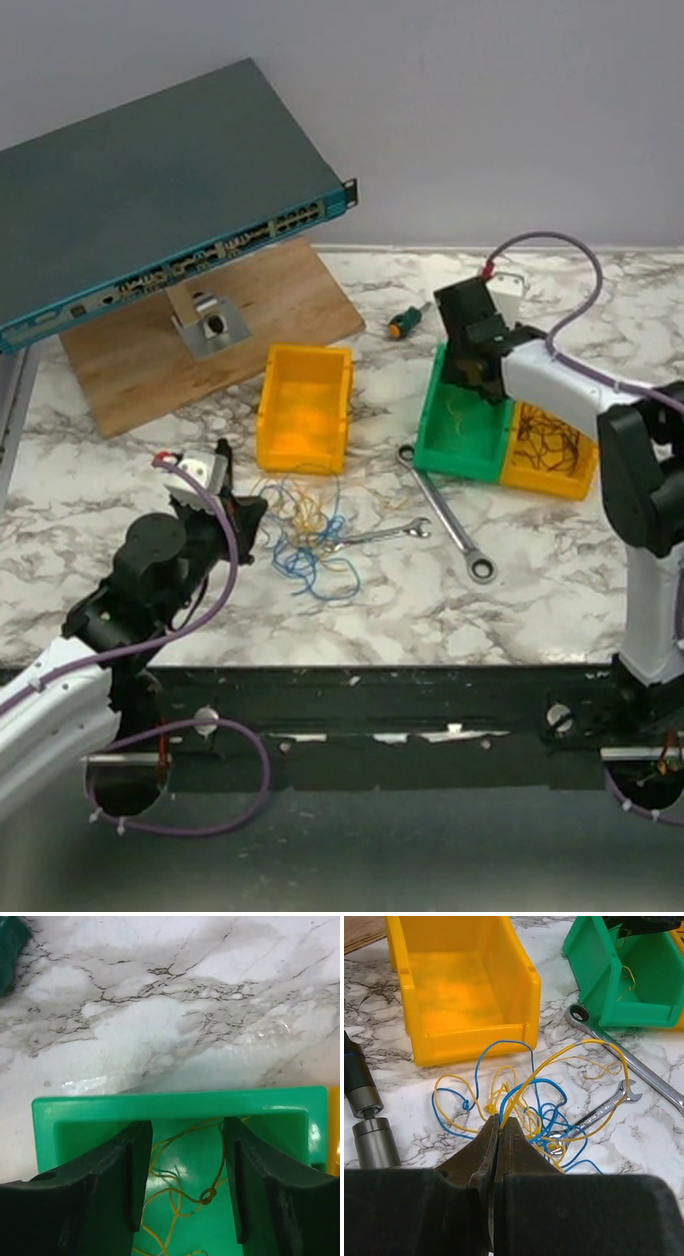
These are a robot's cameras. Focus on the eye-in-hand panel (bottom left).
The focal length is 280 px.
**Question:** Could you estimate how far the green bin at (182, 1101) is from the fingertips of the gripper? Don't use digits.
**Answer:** Four centimetres.

